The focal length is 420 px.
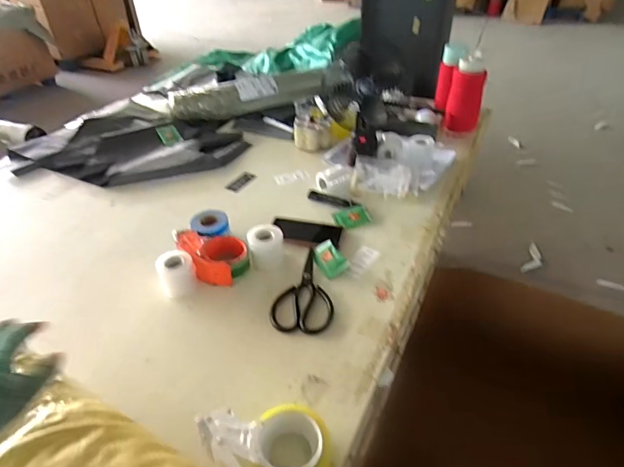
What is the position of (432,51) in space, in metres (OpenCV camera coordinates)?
(0.450, -0.680, 1.568)

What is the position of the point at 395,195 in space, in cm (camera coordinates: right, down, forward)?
(20.9, -9.5, 104.2)

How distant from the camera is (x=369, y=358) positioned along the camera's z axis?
0.680 metres

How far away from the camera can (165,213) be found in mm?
997

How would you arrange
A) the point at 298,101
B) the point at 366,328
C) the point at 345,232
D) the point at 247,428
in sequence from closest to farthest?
1. the point at 247,428
2. the point at 366,328
3. the point at 345,232
4. the point at 298,101

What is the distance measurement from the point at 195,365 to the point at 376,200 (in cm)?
57.7

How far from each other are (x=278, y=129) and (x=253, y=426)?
1.012 m

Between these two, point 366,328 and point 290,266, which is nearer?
point 366,328

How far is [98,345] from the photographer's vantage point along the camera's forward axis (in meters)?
0.702

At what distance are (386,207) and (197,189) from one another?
48.4cm

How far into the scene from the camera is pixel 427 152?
1.120 m

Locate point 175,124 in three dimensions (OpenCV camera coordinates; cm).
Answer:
(-42.6, -34.1, 131.1)

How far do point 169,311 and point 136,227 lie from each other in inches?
10.85

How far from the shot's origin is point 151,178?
44.24 inches

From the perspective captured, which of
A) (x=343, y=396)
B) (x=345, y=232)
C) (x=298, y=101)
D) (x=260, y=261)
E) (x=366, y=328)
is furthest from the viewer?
(x=298, y=101)

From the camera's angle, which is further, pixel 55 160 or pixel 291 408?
pixel 55 160

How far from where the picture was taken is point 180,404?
615 millimetres

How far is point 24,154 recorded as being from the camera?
121.7 centimetres

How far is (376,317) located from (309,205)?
35.0 cm

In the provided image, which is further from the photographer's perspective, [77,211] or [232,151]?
[232,151]

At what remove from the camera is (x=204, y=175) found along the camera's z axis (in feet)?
3.721

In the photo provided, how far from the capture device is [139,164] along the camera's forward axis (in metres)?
1.145

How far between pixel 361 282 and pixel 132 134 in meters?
0.841
